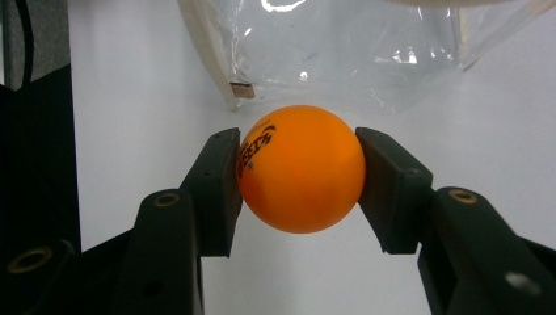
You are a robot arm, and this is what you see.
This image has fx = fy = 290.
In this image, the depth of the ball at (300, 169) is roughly 8.2 cm.
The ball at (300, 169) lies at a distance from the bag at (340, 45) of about 23.1 cm.
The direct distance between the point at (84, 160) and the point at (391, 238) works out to 30.9 cm.
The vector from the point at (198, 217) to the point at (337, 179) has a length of 4.0 cm.
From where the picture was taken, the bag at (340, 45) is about 27.6 cm away.
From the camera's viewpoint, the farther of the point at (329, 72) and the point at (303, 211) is the point at (329, 72).
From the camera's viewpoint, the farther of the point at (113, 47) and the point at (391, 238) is the point at (113, 47).
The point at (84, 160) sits 28.8 cm from the camera.
